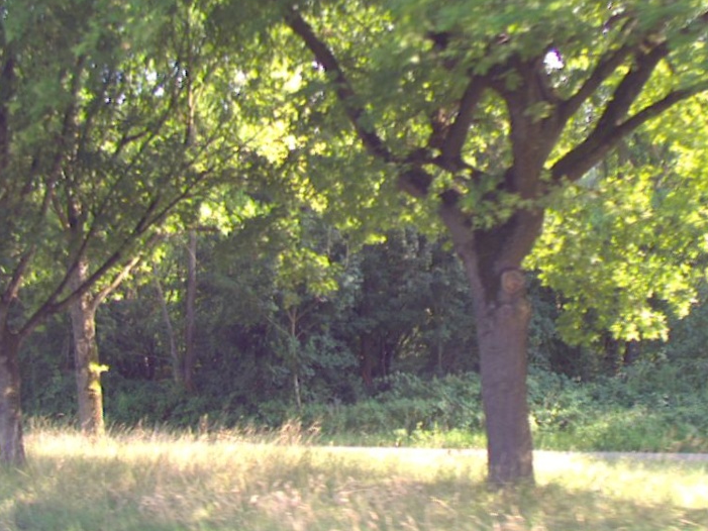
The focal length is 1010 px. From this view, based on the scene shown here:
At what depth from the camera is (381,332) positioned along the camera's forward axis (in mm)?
32517

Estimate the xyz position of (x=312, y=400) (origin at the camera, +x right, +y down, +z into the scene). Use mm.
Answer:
(-1284, 3995, 30396)

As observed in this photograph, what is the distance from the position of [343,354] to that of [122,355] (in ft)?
28.1

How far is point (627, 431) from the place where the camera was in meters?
24.2

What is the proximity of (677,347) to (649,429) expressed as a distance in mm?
6913

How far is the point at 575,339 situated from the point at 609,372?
15.0 m

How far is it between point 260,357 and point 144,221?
50.8 ft

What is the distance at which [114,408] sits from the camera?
107ft

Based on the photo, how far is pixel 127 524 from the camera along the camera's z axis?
396 inches

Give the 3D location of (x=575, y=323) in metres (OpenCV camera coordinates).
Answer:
(4.07, 1.08, 19.09)

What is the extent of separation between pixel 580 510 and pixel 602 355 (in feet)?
76.3

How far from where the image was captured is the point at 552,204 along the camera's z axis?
39.0 ft

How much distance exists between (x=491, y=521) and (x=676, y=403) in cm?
1777

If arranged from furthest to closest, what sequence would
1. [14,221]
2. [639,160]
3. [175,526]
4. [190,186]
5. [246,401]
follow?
[246,401] > [639,160] > [190,186] > [14,221] > [175,526]

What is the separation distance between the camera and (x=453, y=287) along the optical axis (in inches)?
1212

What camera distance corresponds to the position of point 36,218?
14.8 metres

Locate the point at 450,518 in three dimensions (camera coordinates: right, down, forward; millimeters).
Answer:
(1045, 2675, 10843)

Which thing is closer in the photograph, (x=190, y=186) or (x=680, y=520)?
(x=680, y=520)

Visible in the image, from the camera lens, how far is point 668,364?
3073cm

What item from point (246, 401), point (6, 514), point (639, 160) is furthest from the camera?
point (246, 401)

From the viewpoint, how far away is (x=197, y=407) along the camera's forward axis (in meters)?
31.0

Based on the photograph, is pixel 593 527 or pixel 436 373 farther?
pixel 436 373

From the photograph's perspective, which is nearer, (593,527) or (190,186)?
(593,527)
